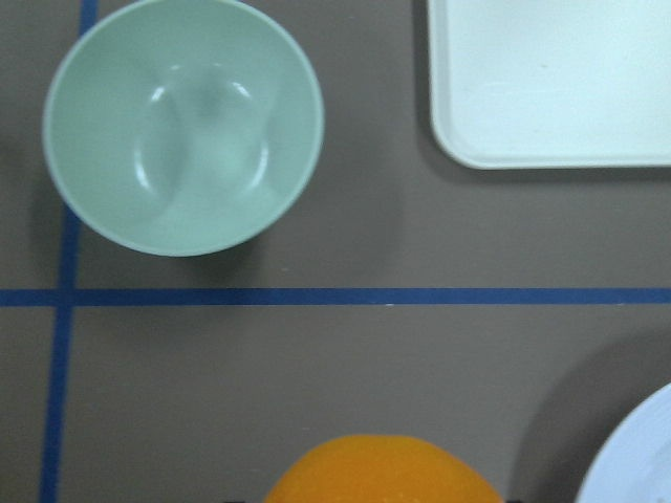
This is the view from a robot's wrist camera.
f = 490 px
### Tell me the distance from the viewpoint to the spot at <253, 370>.
287 millimeters

### What's the camera depth reading for the spot at <153, 319>?
285 millimeters

### What is the depth value of the spot at <381, 220>?
301 millimeters

### Tell me if the spot at <590, 205> is beyond 100 millimeters from the camera. (yes/no)
Yes

### So how far away from us is the spot at <153, 429> in this picture?
278 millimeters

### Tell me the distance from the viewpoint to the spot at <547, 45>.
316 millimeters

### Depth to the spot at <235, 128>, please.
288 millimeters

